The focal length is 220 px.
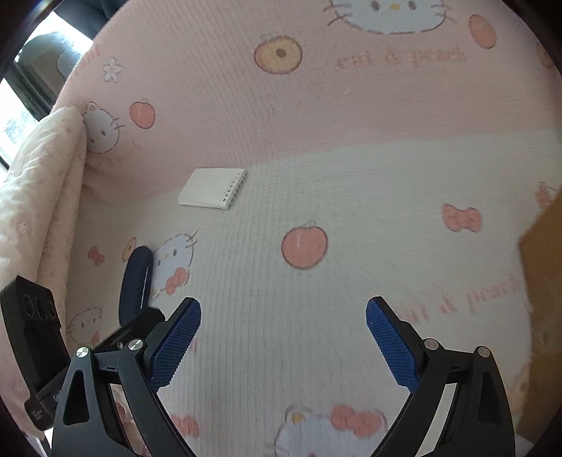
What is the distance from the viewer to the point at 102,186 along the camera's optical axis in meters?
0.413

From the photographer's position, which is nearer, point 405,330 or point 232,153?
point 405,330

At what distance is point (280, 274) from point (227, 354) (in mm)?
113

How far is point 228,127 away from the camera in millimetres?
317

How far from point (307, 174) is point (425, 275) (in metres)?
0.199

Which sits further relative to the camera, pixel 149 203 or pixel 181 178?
pixel 149 203

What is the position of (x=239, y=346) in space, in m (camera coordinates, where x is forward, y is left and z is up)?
(0.219, 0.049, -0.123)

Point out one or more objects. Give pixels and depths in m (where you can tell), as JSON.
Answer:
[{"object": "quilted cream blanket", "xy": [39, 197]}, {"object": "brown cardboard box", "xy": [543, 299]}, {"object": "white spiral notepad", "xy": [213, 190], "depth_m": 0.342}]

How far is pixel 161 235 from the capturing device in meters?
0.365

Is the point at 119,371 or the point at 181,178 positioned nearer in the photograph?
the point at 119,371

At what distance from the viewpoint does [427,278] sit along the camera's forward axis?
17.8cm

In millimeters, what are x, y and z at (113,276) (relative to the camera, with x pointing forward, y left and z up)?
(381, 389, -90)

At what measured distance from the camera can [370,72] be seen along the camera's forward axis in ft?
0.714

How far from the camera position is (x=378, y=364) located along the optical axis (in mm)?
161

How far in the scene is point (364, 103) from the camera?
0.250m

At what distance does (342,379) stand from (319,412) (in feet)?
0.141

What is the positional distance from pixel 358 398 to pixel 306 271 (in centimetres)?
14.7

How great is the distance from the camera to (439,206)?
20.1 centimetres
